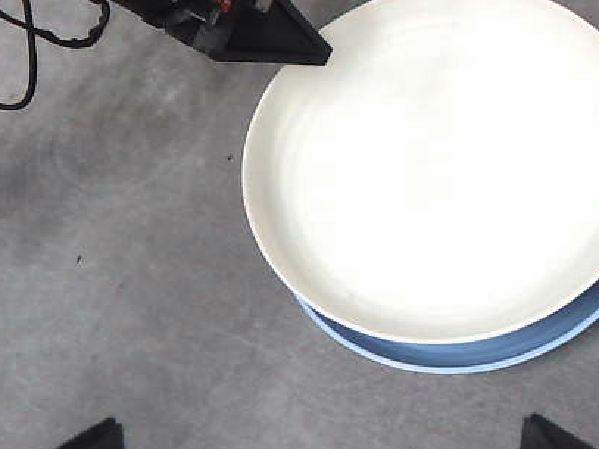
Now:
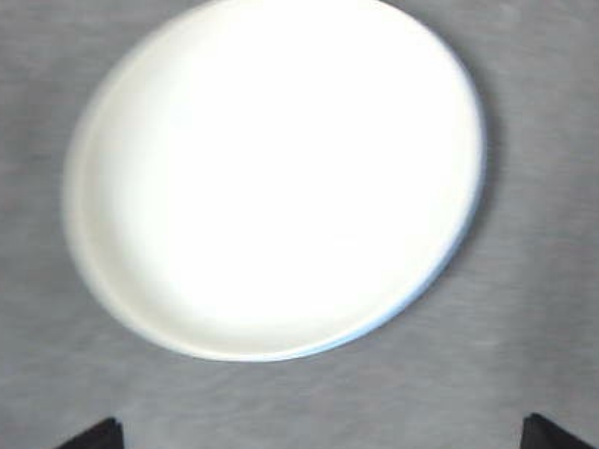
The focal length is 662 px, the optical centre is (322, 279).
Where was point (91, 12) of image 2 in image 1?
hidden
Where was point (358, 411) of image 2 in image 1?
[491, 441]
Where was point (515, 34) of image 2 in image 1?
out of view
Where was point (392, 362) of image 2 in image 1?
[532, 402]
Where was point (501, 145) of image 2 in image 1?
out of view
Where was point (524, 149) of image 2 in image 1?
out of view
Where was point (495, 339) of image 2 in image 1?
out of view
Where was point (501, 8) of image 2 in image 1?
out of view
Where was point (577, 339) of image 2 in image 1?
out of view
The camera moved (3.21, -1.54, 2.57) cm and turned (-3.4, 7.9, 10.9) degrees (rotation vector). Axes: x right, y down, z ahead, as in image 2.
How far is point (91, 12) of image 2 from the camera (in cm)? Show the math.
Match in image 1: hidden, so can't triangulate
Depth by eye ≈ 42.2 cm
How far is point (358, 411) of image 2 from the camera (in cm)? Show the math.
Match in image 1: (491, 441)
Lens distortion: small
With the camera's turn undone = (491, 441) rotated by (3.4, -7.9, -10.9) degrees = (418, 371)
Parallax in x = 418 - 358 = 60 px
Pixels from centre = 418 - 322 = 96 px
Depth = (focal length × move right - pixels from centre × move ahead) / parallax = (662 × 3.21 - 96 × 2.57) / 60 = (2125.02 - 246.72) / 60 = 1878.3 / 60 = 31.3 cm
